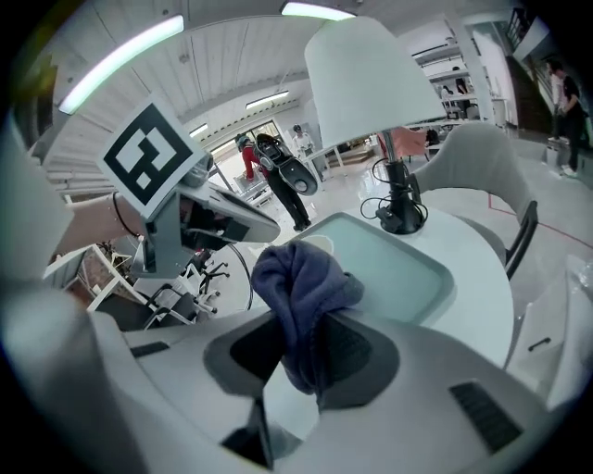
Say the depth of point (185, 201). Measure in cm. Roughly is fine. around 9 cm
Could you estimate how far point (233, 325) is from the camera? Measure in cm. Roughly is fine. around 6 cm
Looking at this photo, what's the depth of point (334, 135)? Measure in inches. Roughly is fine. around 7 in
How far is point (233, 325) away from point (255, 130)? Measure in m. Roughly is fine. around 5.04 m
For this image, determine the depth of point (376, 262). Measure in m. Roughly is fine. around 0.23 m
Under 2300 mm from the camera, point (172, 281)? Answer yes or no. yes
